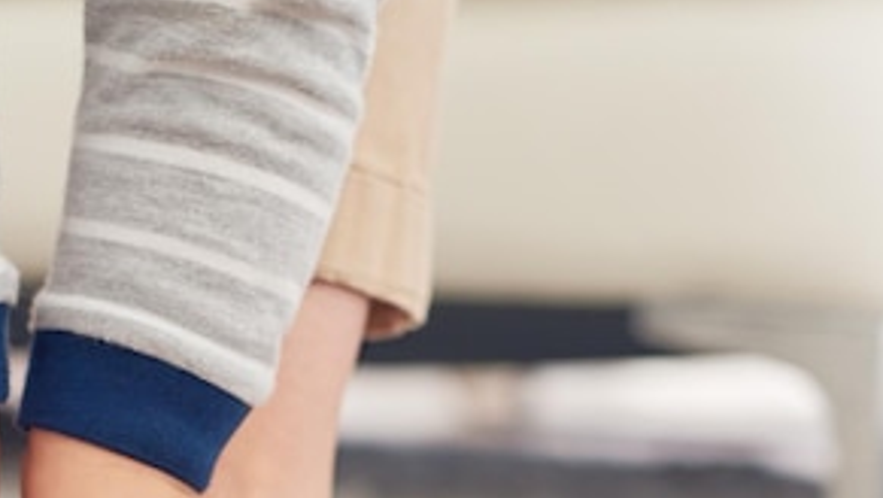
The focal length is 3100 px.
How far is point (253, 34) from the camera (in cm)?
88.6
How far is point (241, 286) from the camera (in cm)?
89.4
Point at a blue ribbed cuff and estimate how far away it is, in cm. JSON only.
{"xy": [128, 405], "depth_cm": 89.6}
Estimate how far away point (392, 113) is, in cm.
96.9
